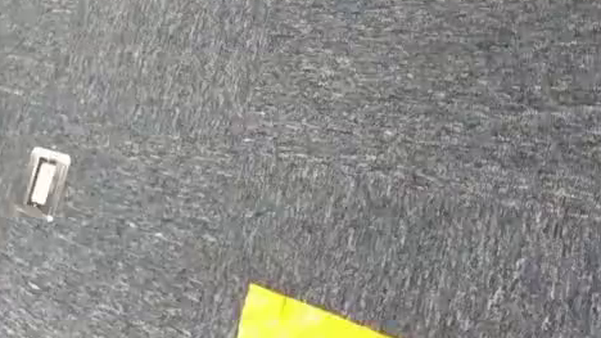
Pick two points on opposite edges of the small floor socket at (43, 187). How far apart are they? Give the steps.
Real span ≈ 12.1 cm
Edges: (36, 216), (53, 150)
Span in the image = sqrt((53 - 36)^2 + (216 - 150)^2) = 68 px
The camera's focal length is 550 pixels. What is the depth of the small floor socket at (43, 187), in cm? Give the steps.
Distance from the camera = focal length * real span / span in the image = 550 * 12.1 / 68 = 97.9 cm
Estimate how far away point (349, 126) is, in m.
0.694
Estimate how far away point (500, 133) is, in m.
0.596
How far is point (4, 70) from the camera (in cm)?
116.4
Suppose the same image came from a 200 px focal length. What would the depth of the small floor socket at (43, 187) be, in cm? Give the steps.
Distance from the camera = focal length * real span / span in the image = 200 * 12.1 / 68 = 35.6 cm
